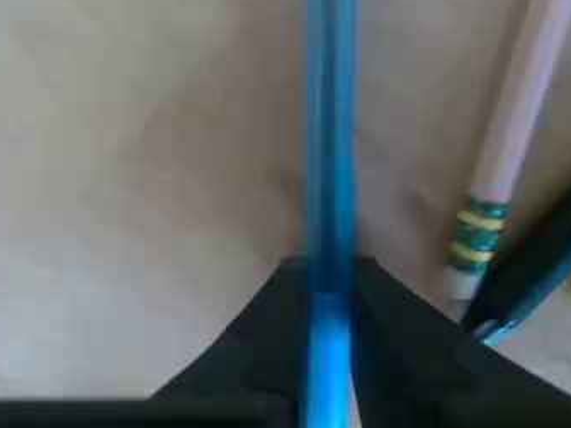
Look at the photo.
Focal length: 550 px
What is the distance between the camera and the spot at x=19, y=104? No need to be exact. Looks like 10 cm.
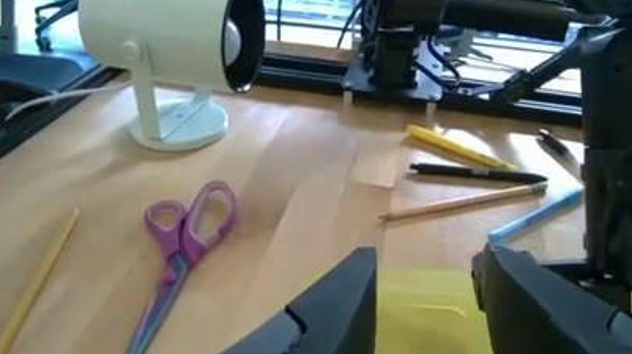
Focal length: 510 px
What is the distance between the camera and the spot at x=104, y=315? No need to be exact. Looks like 37 cm.
